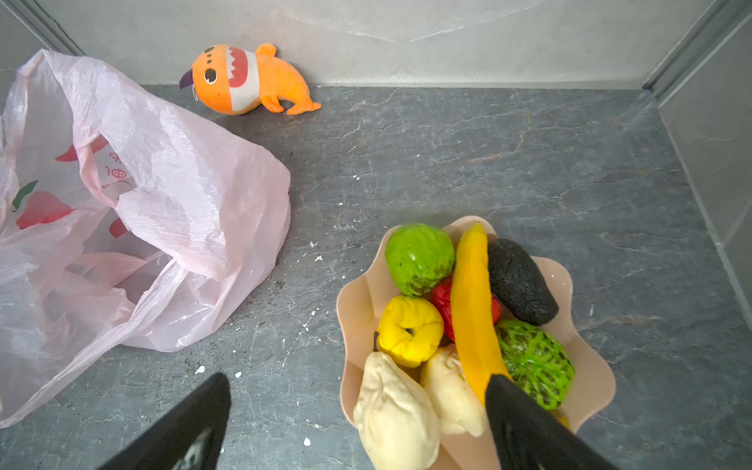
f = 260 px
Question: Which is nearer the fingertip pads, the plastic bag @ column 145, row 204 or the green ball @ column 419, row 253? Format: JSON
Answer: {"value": "green ball"}

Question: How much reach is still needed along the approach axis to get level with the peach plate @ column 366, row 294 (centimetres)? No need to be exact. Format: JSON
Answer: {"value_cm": 18}

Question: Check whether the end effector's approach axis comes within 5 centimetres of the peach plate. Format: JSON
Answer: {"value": false}

